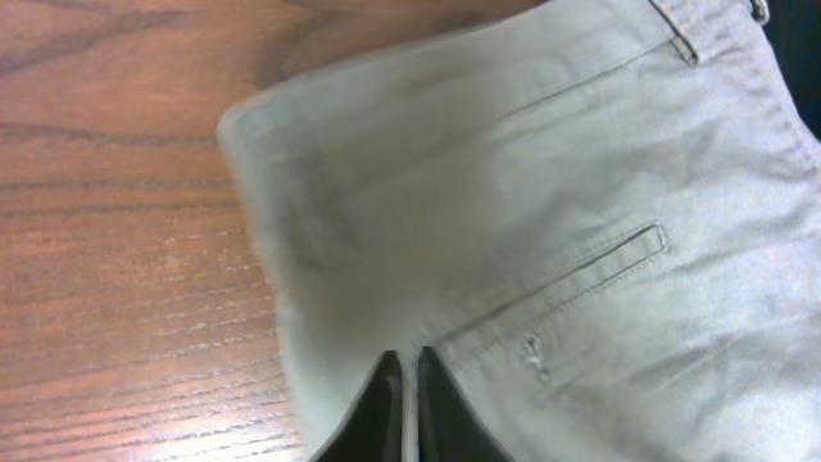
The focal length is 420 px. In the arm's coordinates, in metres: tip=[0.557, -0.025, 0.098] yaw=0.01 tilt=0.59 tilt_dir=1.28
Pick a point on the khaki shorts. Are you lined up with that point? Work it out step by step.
Khaki shorts: pixel (531, 181)
Going straight down, the gripper lands at: (364, 332)
Offset right in the picture ≈ 0.087 m
Offset up in the picture ≈ 0.076 m
Picture right, in the arm's axes = (cos(yaw), sin(yaw)) = (cos(0.01), sin(0.01)) = (1.000, 0.010)
Picture up, in the arm's axes = (-sin(yaw), cos(yaw)) = (-0.010, 1.000)
Move = offset right × picture right + offset up × picture up = 0.087 × (1.000, 0.010) + 0.076 × (-0.010, 1.000) = (0.086, 0.077) m
Goal = tip + move = (0.557, -0.025) + (0.086, 0.077) = (0.643, 0.052) m
Length of the move = √(0.086² + 0.077²) = 0.115 m
Lined up (within 0.02 m)? 0.115 ≥ 0.02, so no
